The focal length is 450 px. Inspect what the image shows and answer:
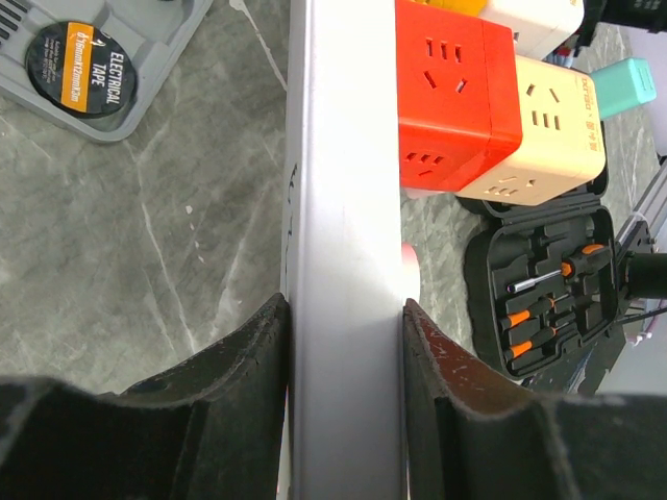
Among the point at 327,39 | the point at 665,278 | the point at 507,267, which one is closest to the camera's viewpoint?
the point at 327,39

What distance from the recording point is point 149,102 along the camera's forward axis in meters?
0.234

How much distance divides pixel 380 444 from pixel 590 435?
9.4 centimetres

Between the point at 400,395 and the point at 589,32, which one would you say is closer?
the point at 400,395

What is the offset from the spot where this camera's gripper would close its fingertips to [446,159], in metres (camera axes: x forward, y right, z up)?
(0.038, 0.042, 0.056)

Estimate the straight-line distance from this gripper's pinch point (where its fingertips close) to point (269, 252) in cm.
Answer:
15.4

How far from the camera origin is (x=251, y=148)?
0.290 m

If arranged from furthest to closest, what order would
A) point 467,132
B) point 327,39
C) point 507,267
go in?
point 507,267 → point 467,132 → point 327,39

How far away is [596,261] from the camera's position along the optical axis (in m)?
0.481

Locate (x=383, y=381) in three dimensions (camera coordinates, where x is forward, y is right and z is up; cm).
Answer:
(12.0, 1.3, -3.5)

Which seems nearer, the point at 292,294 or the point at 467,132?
the point at 292,294

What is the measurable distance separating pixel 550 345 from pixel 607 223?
17.8cm

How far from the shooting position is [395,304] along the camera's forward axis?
0.412 feet

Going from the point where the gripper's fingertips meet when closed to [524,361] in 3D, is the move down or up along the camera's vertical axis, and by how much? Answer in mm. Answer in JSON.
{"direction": "down", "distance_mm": 88}

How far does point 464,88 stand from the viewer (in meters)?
0.176

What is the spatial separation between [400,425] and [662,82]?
0.820 metres

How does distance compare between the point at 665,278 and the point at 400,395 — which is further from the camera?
the point at 665,278

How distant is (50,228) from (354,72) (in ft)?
0.574

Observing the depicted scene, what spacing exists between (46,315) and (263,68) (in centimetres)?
18.9

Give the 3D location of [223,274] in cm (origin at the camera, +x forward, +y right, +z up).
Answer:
(27.8, -6.6, -1.5)

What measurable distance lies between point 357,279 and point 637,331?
0.672 metres

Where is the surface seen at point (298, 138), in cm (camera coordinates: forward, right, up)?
(14.1, -1.0, 3.5)

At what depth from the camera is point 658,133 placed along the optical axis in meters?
0.726

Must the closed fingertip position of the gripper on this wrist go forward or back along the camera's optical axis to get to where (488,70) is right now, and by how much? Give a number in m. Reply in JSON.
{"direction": "forward", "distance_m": 0.032}

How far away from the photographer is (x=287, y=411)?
0.123 m

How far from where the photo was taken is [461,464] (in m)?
0.054

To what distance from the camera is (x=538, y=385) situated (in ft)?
1.546
